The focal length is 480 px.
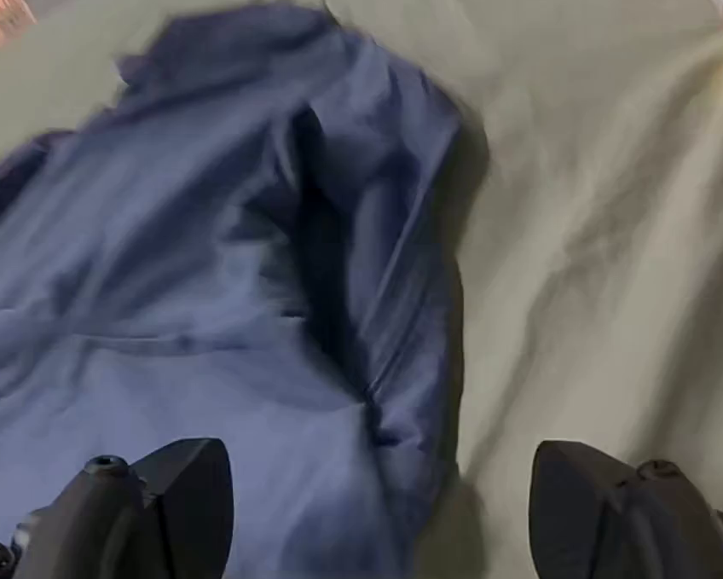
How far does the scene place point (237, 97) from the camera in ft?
0.985

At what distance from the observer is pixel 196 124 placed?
0.295 metres

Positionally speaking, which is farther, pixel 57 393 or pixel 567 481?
pixel 57 393

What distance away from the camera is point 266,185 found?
20.8 cm

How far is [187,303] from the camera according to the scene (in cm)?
21.3

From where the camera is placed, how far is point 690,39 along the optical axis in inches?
9.22

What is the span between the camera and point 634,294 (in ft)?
0.537

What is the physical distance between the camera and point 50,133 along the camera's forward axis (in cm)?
34.1

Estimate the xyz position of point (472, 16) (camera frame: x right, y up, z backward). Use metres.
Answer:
(0.079, 0.192, -0.301)

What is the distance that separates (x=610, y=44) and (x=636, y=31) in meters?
0.028

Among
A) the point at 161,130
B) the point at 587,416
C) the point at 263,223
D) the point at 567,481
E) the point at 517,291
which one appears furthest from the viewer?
the point at 161,130

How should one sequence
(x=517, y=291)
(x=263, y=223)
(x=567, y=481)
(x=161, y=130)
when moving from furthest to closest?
1. (x=161, y=130)
2. (x=263, y=223)
3. (x=517, y=291)
4. (x=567, y=481)

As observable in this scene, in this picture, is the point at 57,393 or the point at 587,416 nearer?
the point at 587,416

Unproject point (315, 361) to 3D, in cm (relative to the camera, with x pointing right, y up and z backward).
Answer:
(-1.7, -2.6, -17.5)

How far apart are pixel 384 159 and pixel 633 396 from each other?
144 millimetres

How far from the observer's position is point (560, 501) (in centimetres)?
10.0

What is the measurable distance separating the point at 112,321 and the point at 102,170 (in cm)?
13.8

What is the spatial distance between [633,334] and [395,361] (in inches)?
3.39

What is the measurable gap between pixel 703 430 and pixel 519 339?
73 mm

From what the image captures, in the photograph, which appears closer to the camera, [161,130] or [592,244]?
[592,244]

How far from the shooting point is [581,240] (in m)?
0.182

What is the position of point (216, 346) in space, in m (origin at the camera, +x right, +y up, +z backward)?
(-0.060, -0.024, -0.197)

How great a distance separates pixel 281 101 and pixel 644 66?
0.224 metres
